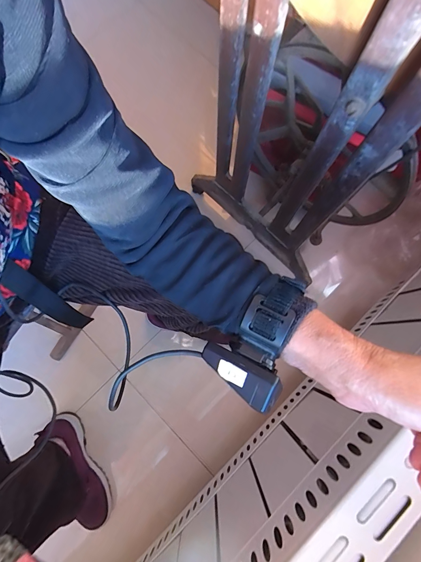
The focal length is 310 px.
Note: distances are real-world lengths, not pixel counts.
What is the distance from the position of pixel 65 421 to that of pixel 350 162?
74.5 centimetres

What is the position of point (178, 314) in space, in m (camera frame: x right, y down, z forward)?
(-0.037, 0.039, 0.359)

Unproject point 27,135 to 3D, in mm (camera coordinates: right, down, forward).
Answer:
(-111, -89, 189)

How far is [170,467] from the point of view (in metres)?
0.767

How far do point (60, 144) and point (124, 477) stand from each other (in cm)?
80.1

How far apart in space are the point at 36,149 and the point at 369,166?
1.051 ft

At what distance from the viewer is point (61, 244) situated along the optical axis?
40.4 cm

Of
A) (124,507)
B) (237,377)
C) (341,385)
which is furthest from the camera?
(124,507)

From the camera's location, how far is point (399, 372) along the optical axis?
203 mm

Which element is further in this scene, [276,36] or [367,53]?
[276,36]

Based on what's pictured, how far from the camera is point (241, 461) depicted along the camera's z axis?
0.538m

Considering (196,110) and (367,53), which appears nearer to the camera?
(367,53)

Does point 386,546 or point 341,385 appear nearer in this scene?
point 341,385

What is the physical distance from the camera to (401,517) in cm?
28.0

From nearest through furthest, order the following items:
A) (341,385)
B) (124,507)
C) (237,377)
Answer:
(341,385)
(237,377)
(124,507)

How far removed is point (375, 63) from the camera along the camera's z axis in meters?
0.253

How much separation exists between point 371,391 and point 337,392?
0.099 feet

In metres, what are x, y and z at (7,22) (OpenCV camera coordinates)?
(-0.095, -0.121, 0.146)

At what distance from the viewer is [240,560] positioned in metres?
0.326

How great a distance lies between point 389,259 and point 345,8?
60.3 cm

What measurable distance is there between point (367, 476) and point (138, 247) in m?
0.300

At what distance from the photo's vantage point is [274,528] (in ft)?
1.069

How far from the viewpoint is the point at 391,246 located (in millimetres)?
746
